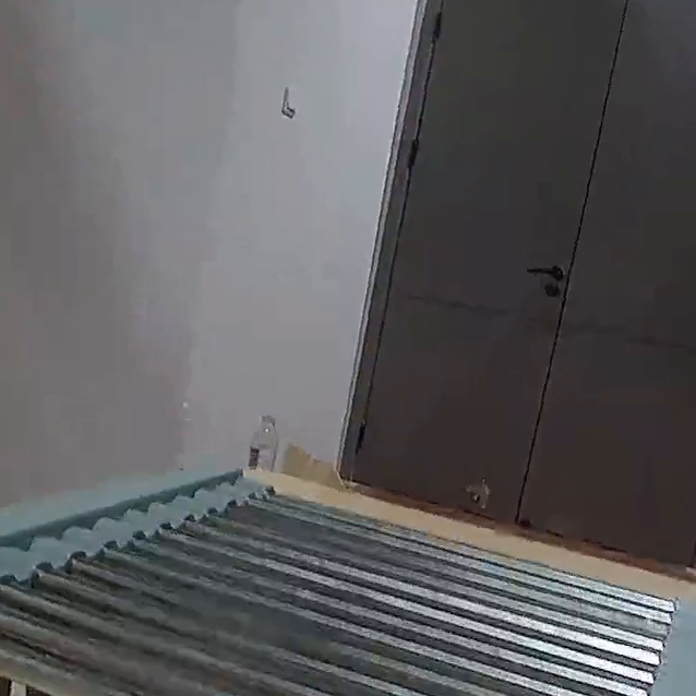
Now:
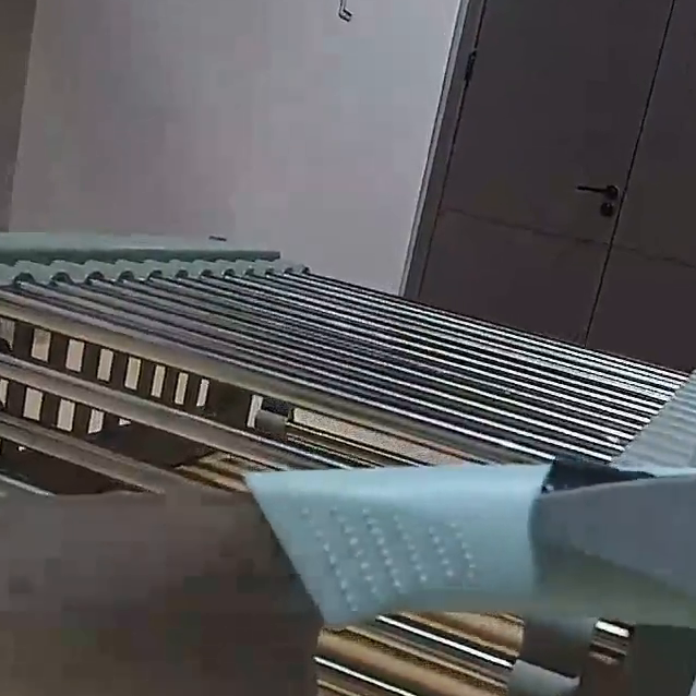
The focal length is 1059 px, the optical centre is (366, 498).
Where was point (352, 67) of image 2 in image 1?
[300, 164]
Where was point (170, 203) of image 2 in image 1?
[123, 312]
